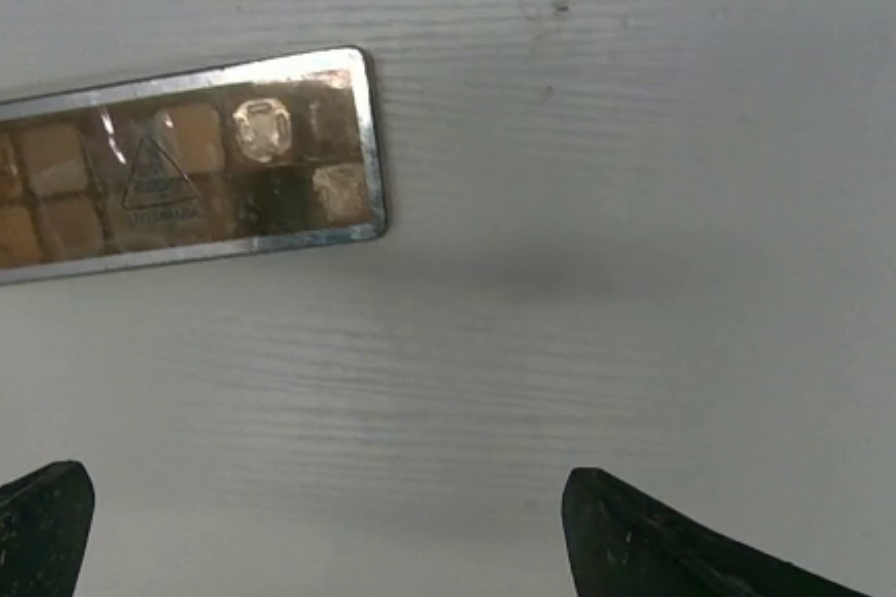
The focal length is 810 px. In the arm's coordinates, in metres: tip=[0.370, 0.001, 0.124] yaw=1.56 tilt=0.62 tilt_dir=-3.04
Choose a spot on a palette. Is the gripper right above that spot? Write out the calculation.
Palette: pixel (237, 159)
Going straight down, the gripper lands at: (366, 360)
Offset right in the picture: about -0.035 m
Offset up in the picture: about 0.059 m
Picture right, in the arm's axes = (cos(yaw), sin(yaw)) = (cos(1.56), sin(1.56)) = (0.011, 1.000)
Picture up, in the arm's axes = (-sin(yaw), cos(yaw)) = (-1.000, 0.011)
Move = offset right * picture right + offset up * picture up = -0.035 * (0.011, 1.000) + 0.059 * (-1.000, 0.011) = (-0.059, -0.034) m
Target = tip + move = (0.370, 0.001) + (-0.059, -0.034) = (0.311, -0.033) m
Length of the move = sqrt((-0.059)^2 + (-0.034)^2) = 0.068 m
Lined up (within 0.02 m)? 0.068 >= 0.02, so no
